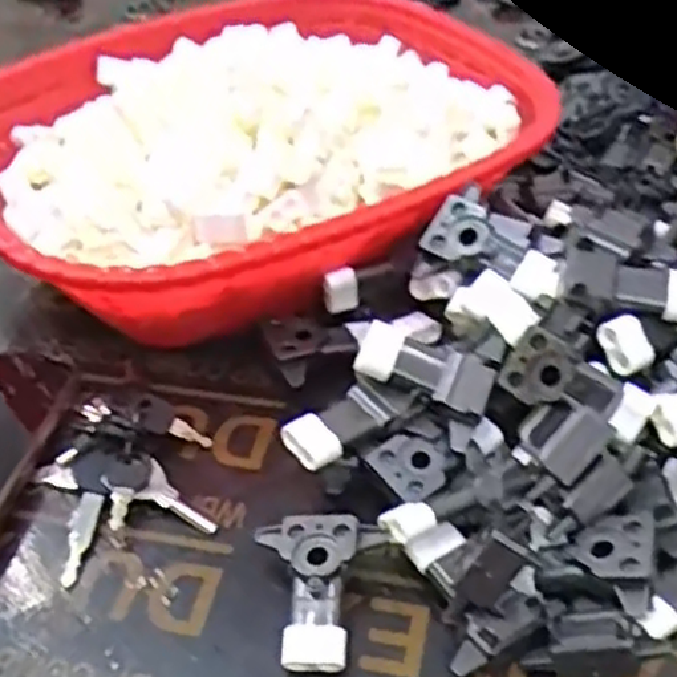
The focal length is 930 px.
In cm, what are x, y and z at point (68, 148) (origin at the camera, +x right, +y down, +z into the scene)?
(-17.0, -11.8, 59.5)

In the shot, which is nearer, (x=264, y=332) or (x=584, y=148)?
(x=264, y=332)

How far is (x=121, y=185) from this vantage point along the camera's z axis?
20.79 inches

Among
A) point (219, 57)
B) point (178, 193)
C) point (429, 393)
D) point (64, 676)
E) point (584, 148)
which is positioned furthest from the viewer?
point (584, 148)

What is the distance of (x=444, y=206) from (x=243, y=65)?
0.160 metres

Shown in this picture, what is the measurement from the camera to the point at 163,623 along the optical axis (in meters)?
0.395

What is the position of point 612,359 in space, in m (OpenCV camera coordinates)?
(0.130, 0.010, 0.443)

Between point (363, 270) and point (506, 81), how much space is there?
180mm

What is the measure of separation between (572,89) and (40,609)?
1.851 feet

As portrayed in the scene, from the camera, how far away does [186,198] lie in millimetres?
491

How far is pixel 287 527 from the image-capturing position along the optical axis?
1.314 feet

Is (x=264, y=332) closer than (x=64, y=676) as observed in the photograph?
No

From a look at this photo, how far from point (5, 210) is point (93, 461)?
0.177m

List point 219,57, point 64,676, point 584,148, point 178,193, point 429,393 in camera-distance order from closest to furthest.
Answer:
point 64,676, point 429,393, point 178,193, point 219,57, point 584,148

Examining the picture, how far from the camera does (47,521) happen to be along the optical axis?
0.439 metres

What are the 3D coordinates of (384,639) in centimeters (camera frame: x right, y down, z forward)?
(2.0, 12.9, 38.8)

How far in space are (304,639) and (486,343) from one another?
168 millimetres

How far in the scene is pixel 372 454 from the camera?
431 millimetres

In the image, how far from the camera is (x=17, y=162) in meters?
0.576

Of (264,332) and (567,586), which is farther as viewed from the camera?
(264,332)

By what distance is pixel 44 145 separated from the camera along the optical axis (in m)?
0.589

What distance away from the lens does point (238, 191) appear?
19.68 inches

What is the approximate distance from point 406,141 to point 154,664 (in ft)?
1.054
